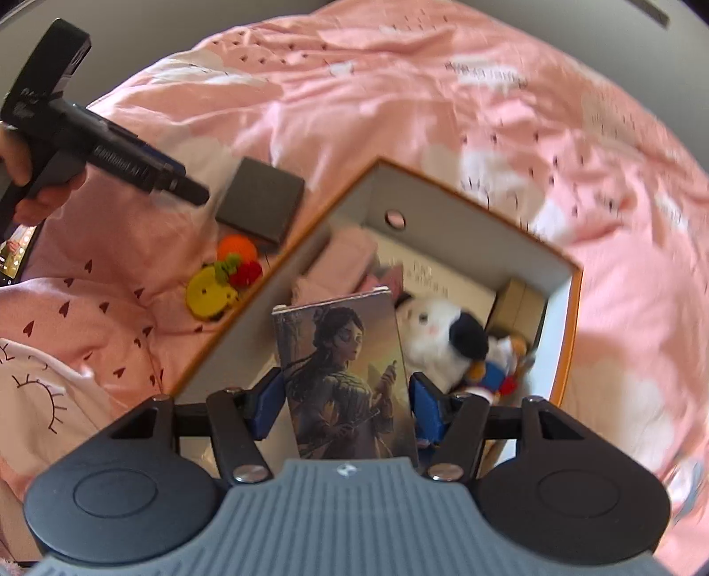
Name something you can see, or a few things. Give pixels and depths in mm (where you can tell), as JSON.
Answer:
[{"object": "picture card box", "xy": [346, 377], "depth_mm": 123}, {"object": "phone", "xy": [13, 252]}, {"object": "white plush toy", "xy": [432, 330], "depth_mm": 248}]

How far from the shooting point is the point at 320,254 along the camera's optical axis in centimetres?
26.8

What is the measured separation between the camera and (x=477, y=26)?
0.702 metres

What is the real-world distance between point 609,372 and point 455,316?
0.189 meters

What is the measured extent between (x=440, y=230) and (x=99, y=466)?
314 millimetres

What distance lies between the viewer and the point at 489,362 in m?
0.252

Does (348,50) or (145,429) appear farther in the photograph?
(348,50)

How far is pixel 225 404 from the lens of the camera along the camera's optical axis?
8.5 centimetres

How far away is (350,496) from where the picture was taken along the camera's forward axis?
0.048 meters

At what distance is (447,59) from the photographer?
1.792ft

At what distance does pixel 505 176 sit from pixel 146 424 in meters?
0.458

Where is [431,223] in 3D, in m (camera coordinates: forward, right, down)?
(0.311, 0.079, -0.072)

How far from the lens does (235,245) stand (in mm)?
312

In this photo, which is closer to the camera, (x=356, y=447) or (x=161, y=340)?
(x=356, y=447)

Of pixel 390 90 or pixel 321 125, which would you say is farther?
pixel 390 90

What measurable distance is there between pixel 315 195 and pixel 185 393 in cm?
25.1

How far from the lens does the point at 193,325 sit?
12.42 inches

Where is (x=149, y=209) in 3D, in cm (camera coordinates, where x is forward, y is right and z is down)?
(29.0, -20.9, -9.2)
